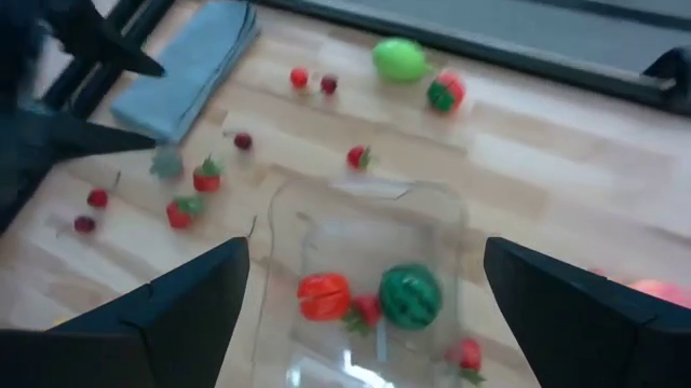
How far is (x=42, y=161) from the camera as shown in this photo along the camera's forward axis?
0.220m

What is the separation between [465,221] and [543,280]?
1.062 ft

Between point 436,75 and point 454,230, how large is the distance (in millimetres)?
207

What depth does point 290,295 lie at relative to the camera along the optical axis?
0.390 meters

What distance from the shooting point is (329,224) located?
413 mm

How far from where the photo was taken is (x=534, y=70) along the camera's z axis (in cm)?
43.6

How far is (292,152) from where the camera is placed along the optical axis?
0.452 meters

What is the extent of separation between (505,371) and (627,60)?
156.8cm

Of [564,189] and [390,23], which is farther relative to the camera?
[390,23]

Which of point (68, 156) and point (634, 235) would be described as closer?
point (68, 156)

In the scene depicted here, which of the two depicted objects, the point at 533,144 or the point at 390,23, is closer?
the point at 533,144

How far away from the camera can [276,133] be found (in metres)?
0.465

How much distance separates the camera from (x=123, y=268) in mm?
427

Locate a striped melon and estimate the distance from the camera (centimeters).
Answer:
[410,293], 31.8 centimeters

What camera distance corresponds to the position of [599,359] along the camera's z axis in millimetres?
68

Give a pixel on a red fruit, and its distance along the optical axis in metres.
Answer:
(323, 294), 0.335 metres

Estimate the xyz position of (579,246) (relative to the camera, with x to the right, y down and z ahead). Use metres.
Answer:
(0.249, 0.057, 0.369)

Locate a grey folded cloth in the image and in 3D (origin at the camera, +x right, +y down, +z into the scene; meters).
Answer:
(189, 81), at (-0.219, -0.158, 0.499)

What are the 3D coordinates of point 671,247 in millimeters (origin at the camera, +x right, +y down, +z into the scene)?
(335, 57, 357)

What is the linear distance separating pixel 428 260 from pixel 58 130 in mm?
337
